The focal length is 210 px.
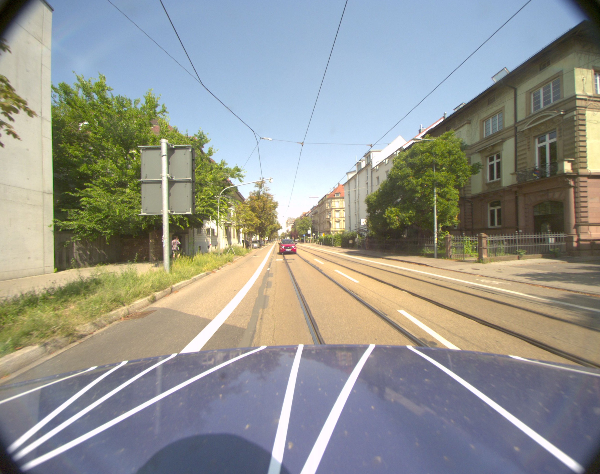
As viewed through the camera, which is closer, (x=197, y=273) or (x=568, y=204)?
(x=197, y=273)

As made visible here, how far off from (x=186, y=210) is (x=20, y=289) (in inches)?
229

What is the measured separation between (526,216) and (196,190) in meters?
23.7

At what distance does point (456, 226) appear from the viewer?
52.8ft

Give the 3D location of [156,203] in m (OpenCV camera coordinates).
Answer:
(-6.53, -1.60, 9.53)

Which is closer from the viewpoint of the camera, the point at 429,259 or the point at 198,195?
the point at 198,195

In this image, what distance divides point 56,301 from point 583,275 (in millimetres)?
18011

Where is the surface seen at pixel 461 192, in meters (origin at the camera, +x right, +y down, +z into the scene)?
(14.73, -4.29, 19.34)

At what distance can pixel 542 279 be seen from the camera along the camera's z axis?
8.60 metres

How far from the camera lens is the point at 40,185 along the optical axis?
911 centimetres

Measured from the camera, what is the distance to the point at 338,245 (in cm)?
4198

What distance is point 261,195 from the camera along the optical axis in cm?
3436

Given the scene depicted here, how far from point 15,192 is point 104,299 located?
8144 millimetres

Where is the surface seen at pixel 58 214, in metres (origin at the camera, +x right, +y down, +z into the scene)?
(-13.10, -1.33, 11.40)

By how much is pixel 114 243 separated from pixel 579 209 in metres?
28.6

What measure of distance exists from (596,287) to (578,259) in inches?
311

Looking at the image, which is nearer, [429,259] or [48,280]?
[48,280]

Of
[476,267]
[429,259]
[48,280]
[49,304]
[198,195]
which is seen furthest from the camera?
[429,259]

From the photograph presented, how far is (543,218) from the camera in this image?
14.1m

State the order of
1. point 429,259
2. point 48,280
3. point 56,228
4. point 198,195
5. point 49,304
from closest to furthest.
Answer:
point 49,304
point 48,280
point 56,228
point 198,195
point 429,259

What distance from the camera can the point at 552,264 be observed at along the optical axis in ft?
37.7

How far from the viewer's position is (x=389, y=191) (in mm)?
17476

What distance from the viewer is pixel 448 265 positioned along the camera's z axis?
1329 centimetres
